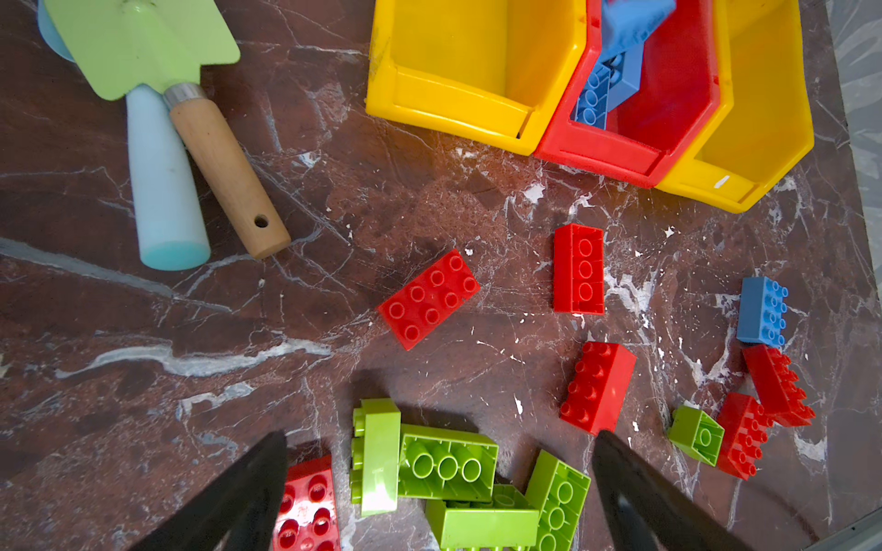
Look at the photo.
Query: Moving the blue brick located at (760, 316) toward the small green brick located at (696, 433): up or down, as seen in the picture?
(a) up
(b) down
Result: (b) down
Query: what sideways direction should the green trowel move in to be centred in the image horizontally?
(a) right
(b) left
Result: (a) right
Query: Would getting the green trowel to the blue brick located at (760, 316) involve moving it closer to the camera or farther from the camera?
(a) farther
(b) closer
Result: (a) farther
Query: to bring the green trowel to the long red lego located at (604, 368), closer to camera or farther from camera?
(a) farther
(b) closer
Result: (a) farther
Query: i want the small green brick located at (696, 433) where the long red lego located at (604, 368) is. how far left/right, up/down and forward/back in camera terms?
(a) 10 cm right, then 6 cm up, then 3 cm back
(b) 10 cm left, then 6 cm up, then 3 cm back
(c) 10 cm right, then 6 cm down, then 3 cm back
(d) 10 cm left, then 6 cm down, then 3 cm back
Result: (b) 10 cm left, then 6 cm up, then 3 cm back
